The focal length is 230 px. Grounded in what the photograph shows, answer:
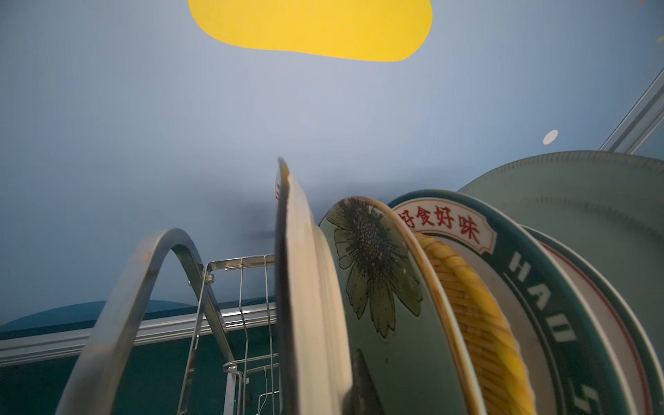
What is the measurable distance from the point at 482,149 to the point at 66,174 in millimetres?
592

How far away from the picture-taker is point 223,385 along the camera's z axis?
0.440 meters

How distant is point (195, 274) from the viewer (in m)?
0.201

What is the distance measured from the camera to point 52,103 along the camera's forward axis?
0.233 meters

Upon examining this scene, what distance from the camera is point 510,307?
0.341 ft

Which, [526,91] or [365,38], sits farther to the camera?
[526,91]

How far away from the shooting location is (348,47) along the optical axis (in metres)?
0.260

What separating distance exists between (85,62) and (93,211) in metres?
0.175

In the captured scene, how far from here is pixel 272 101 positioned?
0.276 metres

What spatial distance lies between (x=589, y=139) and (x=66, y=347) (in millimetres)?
1009

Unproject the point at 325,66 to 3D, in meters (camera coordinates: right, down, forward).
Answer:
(-0.002, -0.175, 0.267)

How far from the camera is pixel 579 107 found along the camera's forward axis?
0.391m

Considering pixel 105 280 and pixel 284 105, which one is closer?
pixel 284 105

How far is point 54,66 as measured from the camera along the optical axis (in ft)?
0.711

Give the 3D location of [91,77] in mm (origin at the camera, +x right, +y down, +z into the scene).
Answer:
(-231, -139, 227)

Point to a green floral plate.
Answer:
(376, 287)

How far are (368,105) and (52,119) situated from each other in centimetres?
34.8

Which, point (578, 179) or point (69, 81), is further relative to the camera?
point (69, 81)
